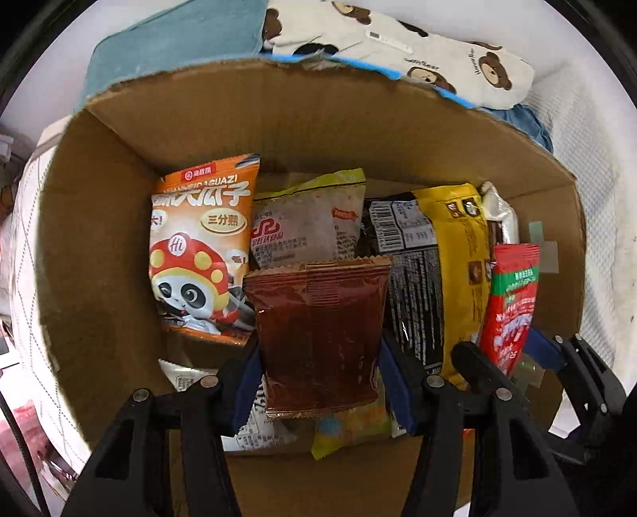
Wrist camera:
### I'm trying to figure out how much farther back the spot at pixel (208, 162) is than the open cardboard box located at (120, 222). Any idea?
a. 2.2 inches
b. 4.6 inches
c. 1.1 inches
c

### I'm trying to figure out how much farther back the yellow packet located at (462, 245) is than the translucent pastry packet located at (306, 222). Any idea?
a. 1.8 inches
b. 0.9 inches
b

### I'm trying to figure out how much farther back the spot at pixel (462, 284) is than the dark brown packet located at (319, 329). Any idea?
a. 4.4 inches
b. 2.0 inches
b

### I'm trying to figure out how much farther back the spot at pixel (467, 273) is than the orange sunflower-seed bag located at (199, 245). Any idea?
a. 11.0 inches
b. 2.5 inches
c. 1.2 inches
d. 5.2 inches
c

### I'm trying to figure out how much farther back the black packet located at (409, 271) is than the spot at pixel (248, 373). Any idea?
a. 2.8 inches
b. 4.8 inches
a

